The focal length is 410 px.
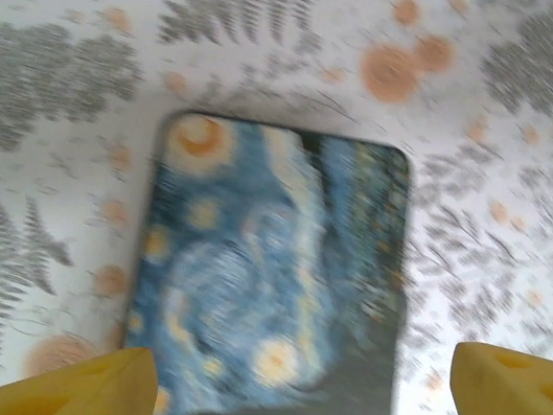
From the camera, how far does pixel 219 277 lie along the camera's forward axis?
0.617 feet

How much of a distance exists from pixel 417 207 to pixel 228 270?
0.520 feet

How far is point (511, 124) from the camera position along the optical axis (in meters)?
0.305

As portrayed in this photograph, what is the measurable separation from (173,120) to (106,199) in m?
0.094

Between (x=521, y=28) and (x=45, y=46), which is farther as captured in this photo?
(x=521, y=28)

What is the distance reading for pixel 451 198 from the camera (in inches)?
11.41

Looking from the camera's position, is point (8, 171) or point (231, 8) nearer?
point (8, 171)

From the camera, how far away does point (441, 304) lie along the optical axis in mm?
276

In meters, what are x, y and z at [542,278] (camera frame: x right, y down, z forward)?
(0.196, 0.052, 0.288)

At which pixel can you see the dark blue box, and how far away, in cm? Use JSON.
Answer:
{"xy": [272, 297], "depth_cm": 19.0}

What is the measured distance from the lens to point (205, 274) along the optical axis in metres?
0.188

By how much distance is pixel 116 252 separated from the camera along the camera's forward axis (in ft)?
0.844

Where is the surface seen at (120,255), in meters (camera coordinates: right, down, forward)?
(-0.097, 0.030, 0.257)

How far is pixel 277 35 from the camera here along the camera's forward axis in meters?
0.294

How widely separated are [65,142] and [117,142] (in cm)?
3.2

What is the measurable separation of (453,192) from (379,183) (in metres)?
0.114

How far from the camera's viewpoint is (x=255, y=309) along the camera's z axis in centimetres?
18.8

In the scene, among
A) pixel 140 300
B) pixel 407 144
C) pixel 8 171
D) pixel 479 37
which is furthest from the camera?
pixel 479 37
